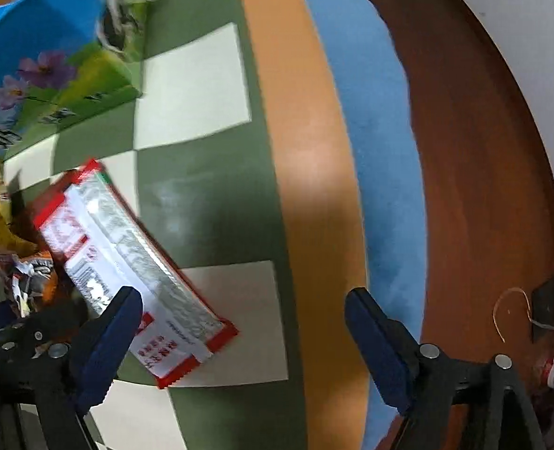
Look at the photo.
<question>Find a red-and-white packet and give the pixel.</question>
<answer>131,264</answer>
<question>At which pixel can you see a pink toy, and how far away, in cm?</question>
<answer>This image doesn't seem to have a pink toy in it.</answer>
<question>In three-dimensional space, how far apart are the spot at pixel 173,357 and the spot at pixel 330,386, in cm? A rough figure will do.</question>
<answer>Roughly 9 cm in a straight line.</answer>
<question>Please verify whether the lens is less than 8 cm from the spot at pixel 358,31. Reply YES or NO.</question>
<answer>NO.</answer>
